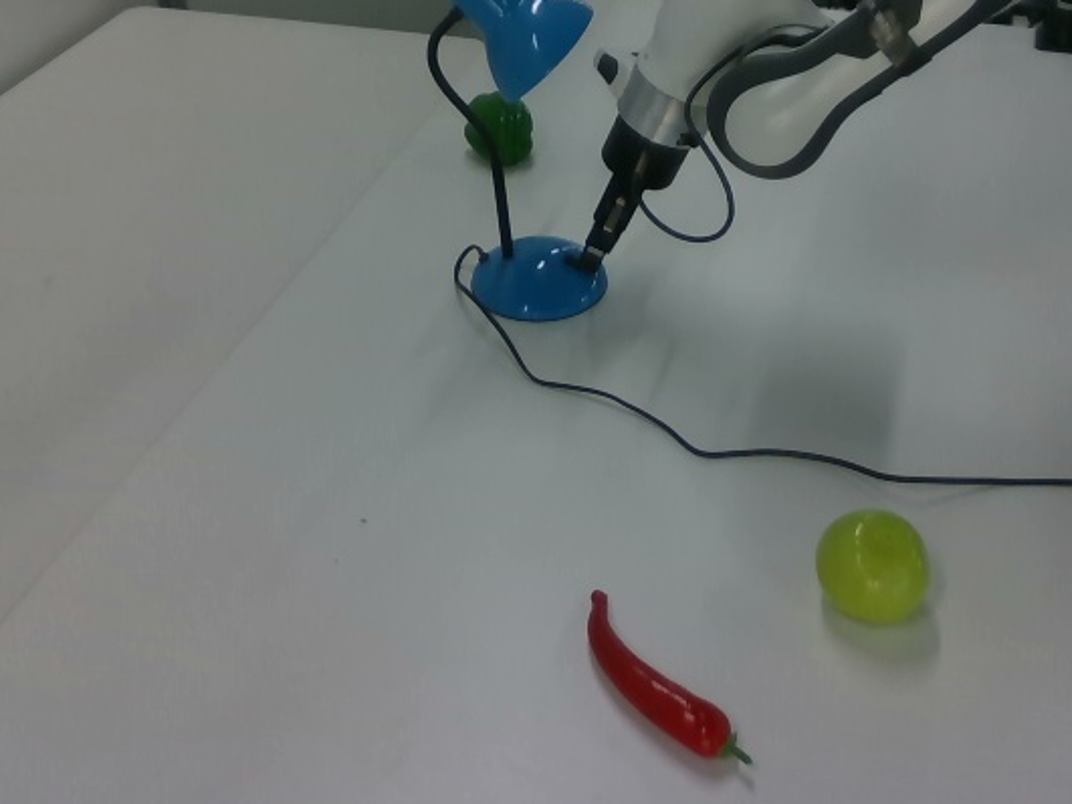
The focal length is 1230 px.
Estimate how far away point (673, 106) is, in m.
1.068
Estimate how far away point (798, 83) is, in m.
0.938
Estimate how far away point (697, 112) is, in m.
1.074
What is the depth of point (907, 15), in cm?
89.8
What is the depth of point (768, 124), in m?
0.951
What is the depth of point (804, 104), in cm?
94.1
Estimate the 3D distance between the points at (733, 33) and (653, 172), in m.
0.154
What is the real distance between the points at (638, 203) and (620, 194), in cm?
3.0
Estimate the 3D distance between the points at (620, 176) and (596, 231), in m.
0.055
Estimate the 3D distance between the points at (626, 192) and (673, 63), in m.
0.137
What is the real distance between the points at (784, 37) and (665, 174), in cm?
17.9
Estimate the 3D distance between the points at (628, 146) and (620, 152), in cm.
1.1
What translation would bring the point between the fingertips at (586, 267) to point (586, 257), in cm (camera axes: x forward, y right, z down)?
-2.3, -0.1, -0.9
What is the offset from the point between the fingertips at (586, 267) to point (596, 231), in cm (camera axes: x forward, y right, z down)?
-10.0, 0.5, -3.0
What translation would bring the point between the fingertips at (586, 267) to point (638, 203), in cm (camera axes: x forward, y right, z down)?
-7.9, 4.6, -5.8
